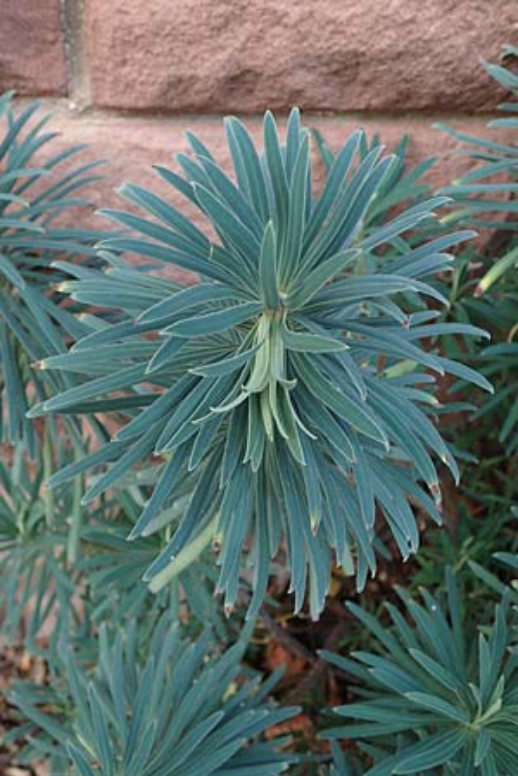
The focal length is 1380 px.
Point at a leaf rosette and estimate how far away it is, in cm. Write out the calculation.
Location: (271, 362)
Edges: (265, 118), (296, 607)
Apparent span = √((296 - 265)² + (607 - 118)²) = 490 px
True span ≈ 22.0 cm
Depth = focal length · true span / apparent span = 1380 · 22.0 / 490 = 62.0 cm
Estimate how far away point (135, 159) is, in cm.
81.4
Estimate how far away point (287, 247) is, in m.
0.609
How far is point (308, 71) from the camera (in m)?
0.787
